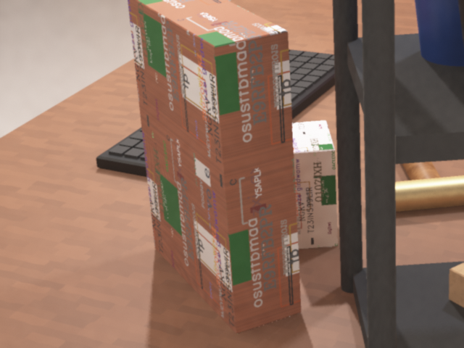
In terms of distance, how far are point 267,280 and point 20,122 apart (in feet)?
7.212

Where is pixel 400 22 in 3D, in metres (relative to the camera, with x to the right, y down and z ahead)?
(0.225, -0.203, 1.489)

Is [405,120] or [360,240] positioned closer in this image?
[405,120]

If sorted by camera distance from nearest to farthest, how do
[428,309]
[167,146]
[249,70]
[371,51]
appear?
1. [371,51]
2. [249,70]
3. [428,309]
4. [167,146]

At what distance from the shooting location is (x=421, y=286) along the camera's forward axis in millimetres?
845

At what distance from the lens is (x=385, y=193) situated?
637 millimetres

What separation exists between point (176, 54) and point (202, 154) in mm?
74

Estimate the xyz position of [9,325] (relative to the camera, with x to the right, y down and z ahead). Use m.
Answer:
(-0.173, 0.118, 0.865)

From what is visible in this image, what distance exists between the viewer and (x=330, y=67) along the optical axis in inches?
51.14

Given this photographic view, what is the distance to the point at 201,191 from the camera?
0.825 meters

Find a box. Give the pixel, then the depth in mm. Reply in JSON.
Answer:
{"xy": [220, 154], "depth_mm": 774}

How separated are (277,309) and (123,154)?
33.1 centimetres

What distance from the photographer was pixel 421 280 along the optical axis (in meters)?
0.852

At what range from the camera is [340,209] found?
0.849m

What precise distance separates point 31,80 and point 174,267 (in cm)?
239.0

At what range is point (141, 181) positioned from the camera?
108.9 centimetres

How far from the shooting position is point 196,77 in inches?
30.68

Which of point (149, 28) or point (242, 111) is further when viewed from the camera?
point (149, 28)
